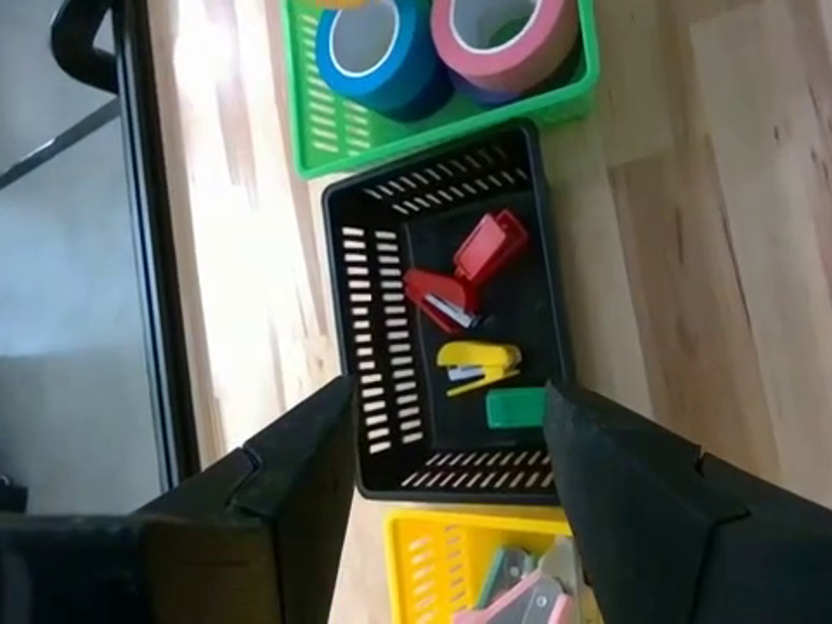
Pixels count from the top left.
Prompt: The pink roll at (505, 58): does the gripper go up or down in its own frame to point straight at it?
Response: up

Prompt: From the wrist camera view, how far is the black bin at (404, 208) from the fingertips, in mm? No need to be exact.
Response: 204

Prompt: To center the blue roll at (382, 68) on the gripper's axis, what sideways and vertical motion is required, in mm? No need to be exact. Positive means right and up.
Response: (-21, 75)

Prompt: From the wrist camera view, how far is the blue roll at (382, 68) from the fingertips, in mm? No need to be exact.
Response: 204

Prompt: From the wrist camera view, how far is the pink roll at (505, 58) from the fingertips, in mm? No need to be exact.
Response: 177

